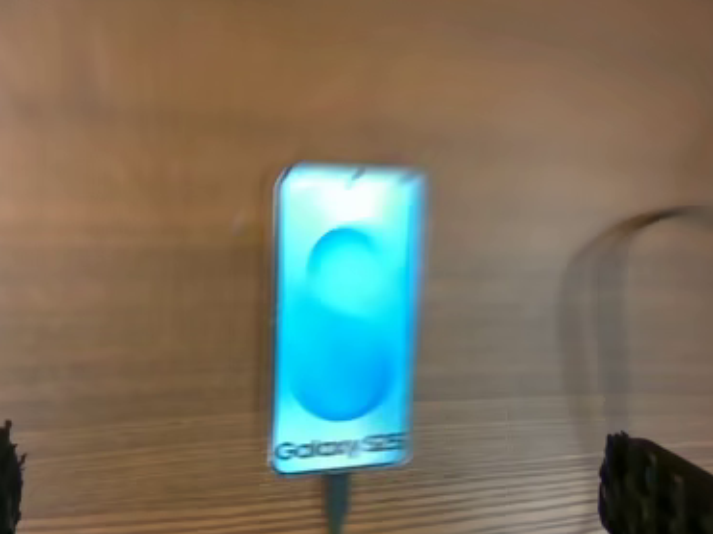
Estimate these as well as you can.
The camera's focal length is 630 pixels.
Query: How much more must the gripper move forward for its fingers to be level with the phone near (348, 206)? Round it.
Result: 8in
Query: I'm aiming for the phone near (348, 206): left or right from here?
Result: right
